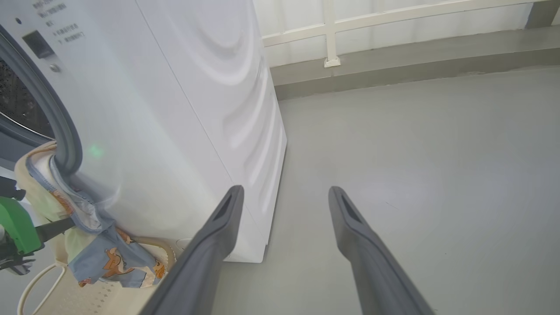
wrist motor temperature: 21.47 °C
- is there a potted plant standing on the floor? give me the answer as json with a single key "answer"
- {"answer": "no"}
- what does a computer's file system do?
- it organizes how files are stored and found on a drive.
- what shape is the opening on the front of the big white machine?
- round
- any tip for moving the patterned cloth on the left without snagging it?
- grip it firmly and pull slowly
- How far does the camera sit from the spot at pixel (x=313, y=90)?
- 96.2 centimeters
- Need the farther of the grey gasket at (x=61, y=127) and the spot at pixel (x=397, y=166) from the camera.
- The spot at pixel (x=397, y=166)
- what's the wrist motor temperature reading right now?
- the wrist motor temperature is 21.47 °c.
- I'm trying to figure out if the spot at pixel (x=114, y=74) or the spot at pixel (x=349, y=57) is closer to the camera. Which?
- The spot at pixel (x=114, y=74)
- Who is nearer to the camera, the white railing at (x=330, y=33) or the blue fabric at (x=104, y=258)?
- The blue fabric
